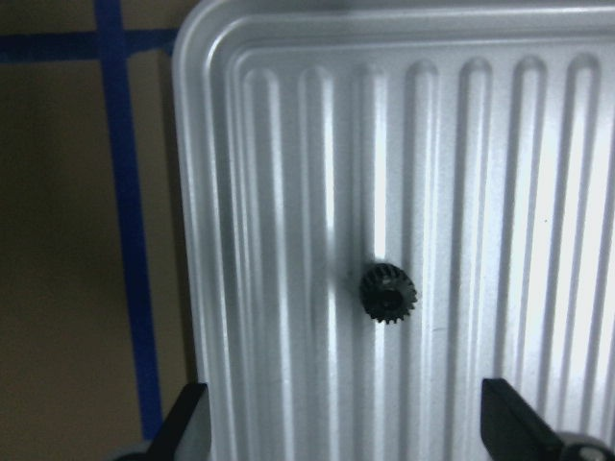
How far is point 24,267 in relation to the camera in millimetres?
184

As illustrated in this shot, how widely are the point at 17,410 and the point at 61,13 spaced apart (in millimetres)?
168

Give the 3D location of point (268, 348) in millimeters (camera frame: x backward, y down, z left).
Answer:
(-189, 50, 17)

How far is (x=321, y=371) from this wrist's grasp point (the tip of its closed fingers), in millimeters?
32

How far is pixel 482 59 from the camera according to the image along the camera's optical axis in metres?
0.165

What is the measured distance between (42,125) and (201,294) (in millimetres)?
89

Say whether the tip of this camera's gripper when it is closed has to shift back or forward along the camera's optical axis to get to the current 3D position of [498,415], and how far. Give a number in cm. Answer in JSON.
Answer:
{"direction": "back", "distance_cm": 2.8}

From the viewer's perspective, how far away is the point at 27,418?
19.8cm

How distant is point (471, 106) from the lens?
16.9 cm

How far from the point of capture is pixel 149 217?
18.0 centimetres

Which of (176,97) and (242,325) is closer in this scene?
(176,97)

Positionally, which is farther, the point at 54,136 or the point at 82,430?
the point at 82,430

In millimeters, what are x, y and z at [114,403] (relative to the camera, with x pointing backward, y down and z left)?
(-197, 77, 86)

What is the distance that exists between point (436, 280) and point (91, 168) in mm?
145

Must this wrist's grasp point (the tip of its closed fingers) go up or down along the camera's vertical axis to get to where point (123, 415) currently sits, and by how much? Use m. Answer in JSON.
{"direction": "down", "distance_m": 0.025}

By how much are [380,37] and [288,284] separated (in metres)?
0.101

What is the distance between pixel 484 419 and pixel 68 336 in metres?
0.166

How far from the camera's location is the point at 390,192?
176mm

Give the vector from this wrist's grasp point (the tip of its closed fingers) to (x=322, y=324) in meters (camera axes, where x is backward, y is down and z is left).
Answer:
(-0.027, -0.018, 0.006)

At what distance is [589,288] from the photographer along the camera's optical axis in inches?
7.32

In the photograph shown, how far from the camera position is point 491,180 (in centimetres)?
17.5

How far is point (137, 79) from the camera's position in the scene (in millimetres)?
168

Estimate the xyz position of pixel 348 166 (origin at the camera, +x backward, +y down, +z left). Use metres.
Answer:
(-0.174, -0.025, -0.015)

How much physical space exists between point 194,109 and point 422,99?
8.5 centimetres
